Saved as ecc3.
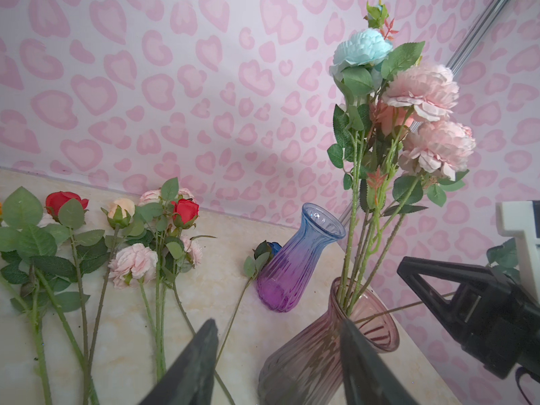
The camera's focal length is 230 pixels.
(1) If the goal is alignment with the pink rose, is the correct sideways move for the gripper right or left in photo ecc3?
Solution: left
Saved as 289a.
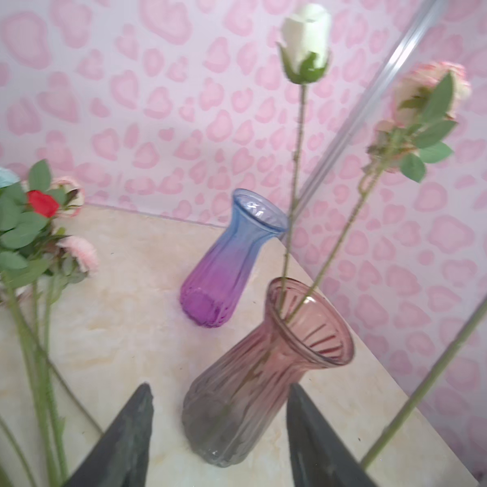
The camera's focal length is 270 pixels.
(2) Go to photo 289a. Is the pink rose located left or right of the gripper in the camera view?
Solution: right
